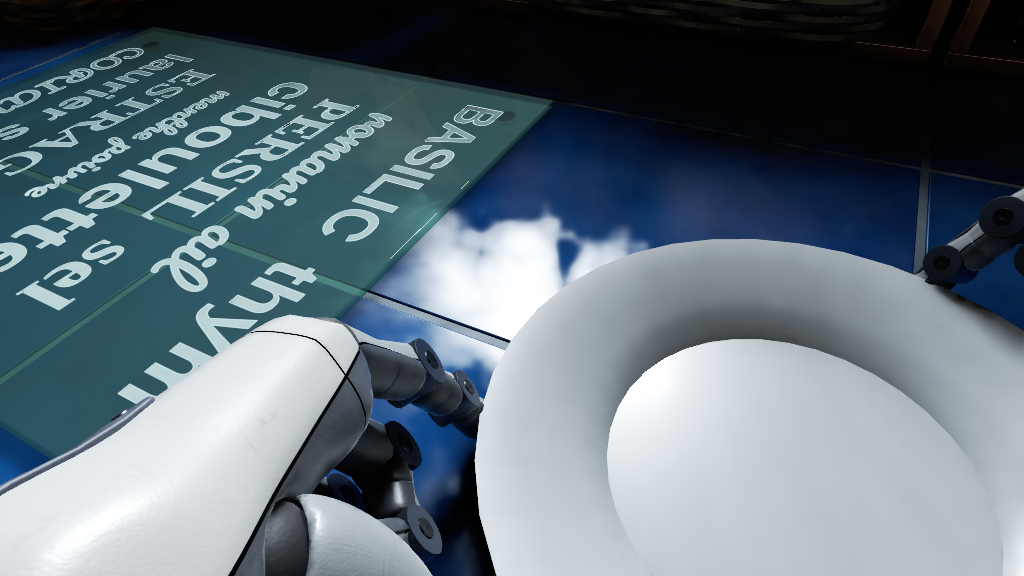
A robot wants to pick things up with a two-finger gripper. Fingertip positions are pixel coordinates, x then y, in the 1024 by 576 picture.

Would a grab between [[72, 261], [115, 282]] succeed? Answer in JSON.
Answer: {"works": true}

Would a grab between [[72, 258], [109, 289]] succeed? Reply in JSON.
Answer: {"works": true}

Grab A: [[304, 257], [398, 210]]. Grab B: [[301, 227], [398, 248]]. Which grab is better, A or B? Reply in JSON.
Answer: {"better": "B", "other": "blocked"}

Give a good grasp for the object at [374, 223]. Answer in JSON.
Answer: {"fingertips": [[322, 222], [388, 240]]}

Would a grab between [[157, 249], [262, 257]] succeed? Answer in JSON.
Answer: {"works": true}

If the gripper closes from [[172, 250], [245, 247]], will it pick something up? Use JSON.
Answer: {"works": true}

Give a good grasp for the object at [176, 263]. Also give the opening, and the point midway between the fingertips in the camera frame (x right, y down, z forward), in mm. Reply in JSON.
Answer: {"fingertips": [[134, 295], [258, 246]], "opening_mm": 61, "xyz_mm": [-156, -9, 303]}

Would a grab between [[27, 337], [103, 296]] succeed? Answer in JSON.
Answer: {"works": true}

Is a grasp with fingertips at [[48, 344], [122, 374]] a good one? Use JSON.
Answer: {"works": false, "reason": "misses"}

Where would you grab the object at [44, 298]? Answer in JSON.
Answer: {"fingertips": [[11, 285], [96, 329]]}

